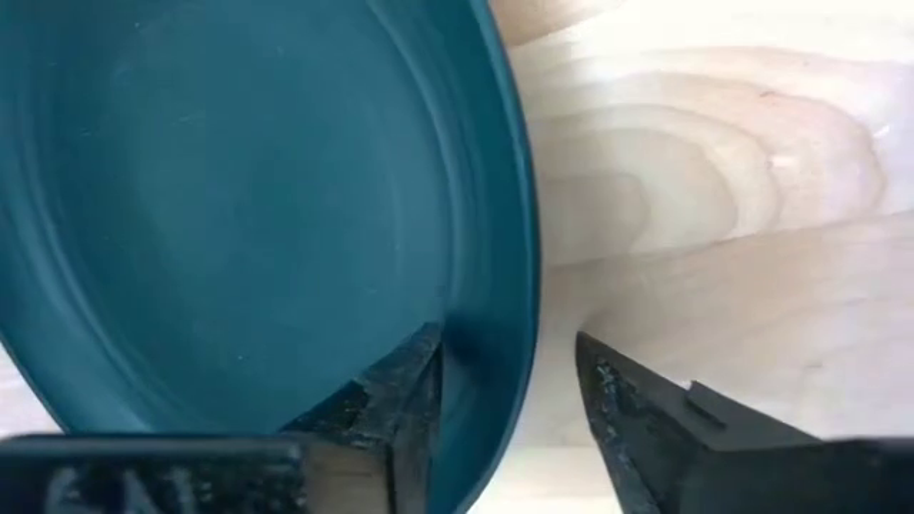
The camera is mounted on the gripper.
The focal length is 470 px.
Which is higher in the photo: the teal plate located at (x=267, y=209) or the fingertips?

The teal plate located at (x=267, y=209).

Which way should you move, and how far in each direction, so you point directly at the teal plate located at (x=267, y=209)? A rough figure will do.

Left 6cm, up 2cm.

